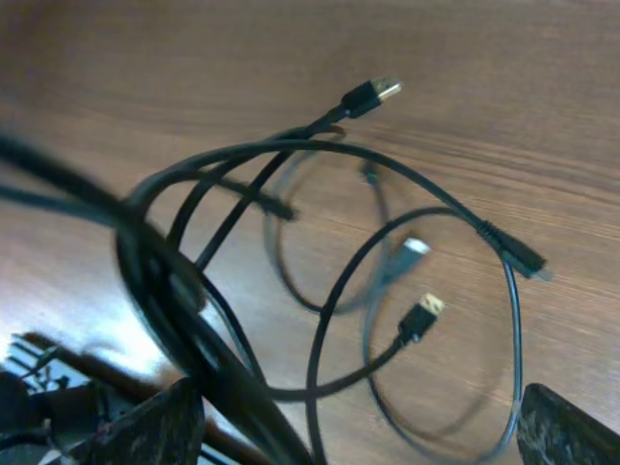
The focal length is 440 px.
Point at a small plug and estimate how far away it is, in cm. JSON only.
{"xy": [420, 316], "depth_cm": 39.6}
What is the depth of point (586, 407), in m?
0.337
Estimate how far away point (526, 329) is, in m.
0.362
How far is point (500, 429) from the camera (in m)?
0.359
